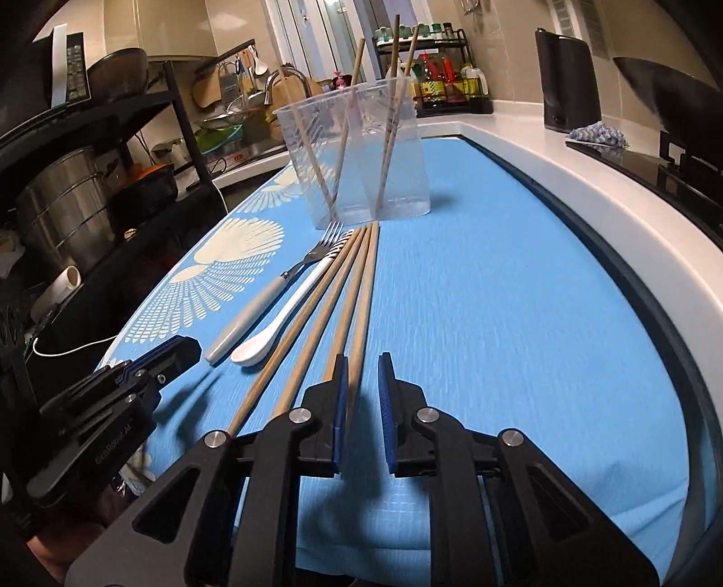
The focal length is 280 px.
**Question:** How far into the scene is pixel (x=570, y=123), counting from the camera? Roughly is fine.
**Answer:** 375 mm

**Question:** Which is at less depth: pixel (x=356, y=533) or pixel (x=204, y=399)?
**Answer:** pixel (x=356, y=533)

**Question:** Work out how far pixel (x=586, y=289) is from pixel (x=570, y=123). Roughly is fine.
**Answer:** 506 mm

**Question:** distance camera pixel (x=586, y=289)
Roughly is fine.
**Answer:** 155 mm

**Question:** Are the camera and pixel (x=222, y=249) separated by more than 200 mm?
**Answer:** yes

